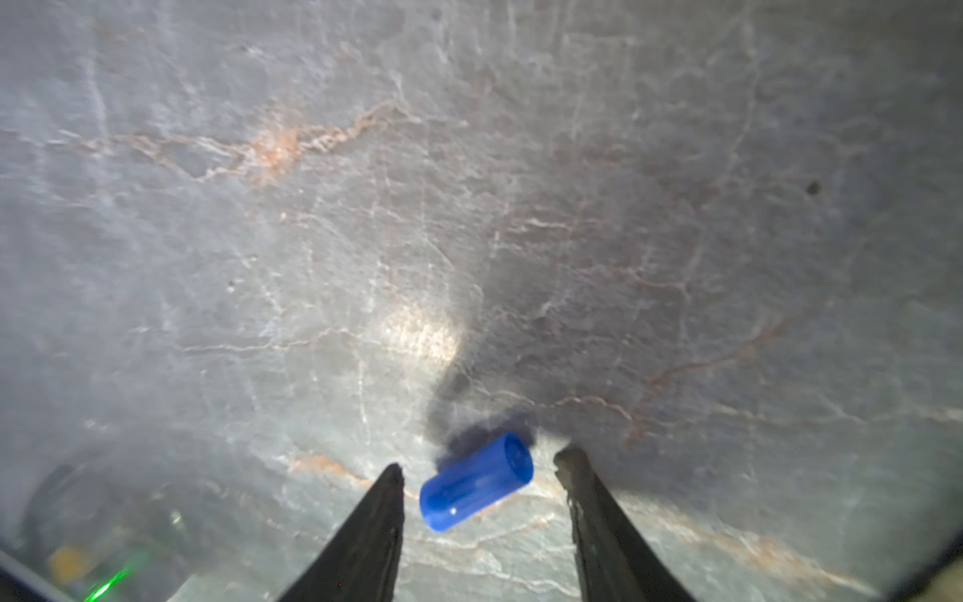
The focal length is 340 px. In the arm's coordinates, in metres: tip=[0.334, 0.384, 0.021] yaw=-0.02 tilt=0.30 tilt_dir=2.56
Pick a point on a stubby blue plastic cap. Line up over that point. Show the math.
Stubby blue plastic cap: at (496, 471)
Where the gripper would land: (483, 482)
Gap right in the image ~ 0.004 m
Gap up in the image ~ 0.007 m
Image right, in the arm's axes = (cos(yaw), sin(yaw)) = (cos(-0.02), sin(-0.02)) = (1.000, -0.020)
Image up, in the arm's axes = (-sin(yaw), cos(yaw)) = (0.020, 1.000)
Move = gap right * image right + gap up * image up = 0.004 * (1.000, -0.020) + 0.007 * (0.020, 1.000) = (0.004, 0.007) m
Goal = tip + move = (0.334, 0.384) + (0.004, 0.007) = (0.338, 0.391) m
Length of the move = sqrt(0.004**2 + 0.007**2) = 0.008 m
Already lined up (within 0.02 m)? 0.008 < 0.02, so yes
